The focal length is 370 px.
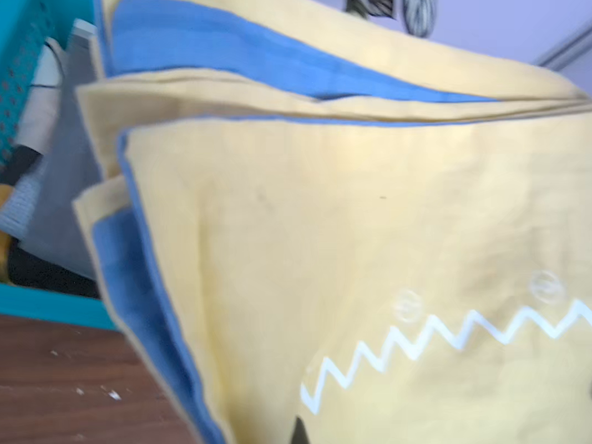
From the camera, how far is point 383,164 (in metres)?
0.145

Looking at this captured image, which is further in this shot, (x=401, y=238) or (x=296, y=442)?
(x=401, y=238)

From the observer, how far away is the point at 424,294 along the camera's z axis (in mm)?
152

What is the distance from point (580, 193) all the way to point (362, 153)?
0.106m

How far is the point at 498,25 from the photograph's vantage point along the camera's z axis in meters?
0.632

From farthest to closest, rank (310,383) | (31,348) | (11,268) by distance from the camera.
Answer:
1. (31,348)
2. (11,268)
3. (310,383)

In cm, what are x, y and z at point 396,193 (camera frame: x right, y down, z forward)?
(3.9, -1.1, 14.8)

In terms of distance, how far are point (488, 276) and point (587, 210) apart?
55 mm

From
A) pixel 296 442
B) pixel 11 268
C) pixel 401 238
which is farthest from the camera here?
pixel 11 268

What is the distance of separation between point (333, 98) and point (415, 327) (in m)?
0.089

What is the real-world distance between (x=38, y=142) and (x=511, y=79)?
0.287 metres

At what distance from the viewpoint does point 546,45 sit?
69.7 centimetres

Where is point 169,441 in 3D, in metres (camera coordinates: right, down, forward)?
(-0.098, 0.157, 0.290)

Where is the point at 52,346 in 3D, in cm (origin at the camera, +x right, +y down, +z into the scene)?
(-18.1, 8.6, 26.7)

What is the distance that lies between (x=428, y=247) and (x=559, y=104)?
0.361 feet

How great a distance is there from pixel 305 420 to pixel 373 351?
0.111 feet

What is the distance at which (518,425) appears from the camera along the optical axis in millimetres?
161

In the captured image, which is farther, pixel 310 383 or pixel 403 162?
pixel 403 162

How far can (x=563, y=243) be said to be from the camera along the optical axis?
6.59 inches

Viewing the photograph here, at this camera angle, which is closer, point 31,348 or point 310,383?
point 310,383

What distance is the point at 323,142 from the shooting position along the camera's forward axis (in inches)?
5.14

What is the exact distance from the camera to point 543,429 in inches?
6.39

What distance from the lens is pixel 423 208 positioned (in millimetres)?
154
